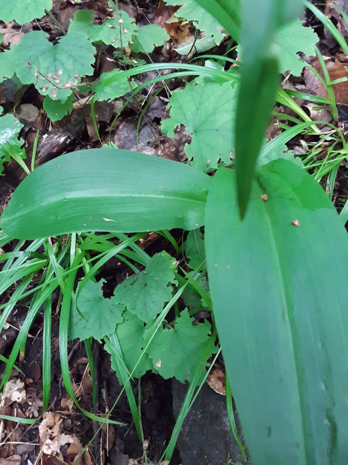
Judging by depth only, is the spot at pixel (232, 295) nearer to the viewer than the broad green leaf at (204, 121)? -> Yes.
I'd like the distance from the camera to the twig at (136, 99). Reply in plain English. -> 333 mm or so.
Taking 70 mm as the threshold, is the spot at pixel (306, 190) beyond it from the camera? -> Yes.
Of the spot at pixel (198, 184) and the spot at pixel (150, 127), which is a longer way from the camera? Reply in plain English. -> Probably the spot at pixel (150, 127).
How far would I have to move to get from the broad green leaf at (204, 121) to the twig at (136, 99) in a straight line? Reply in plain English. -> They're about 101 mm apart.
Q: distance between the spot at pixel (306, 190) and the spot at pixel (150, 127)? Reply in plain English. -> Approximately 200 mm.
